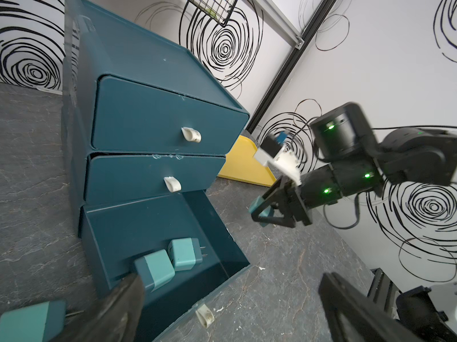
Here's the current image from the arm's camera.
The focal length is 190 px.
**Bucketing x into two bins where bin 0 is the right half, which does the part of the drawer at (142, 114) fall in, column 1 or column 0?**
column 1

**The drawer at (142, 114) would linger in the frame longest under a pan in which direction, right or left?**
left

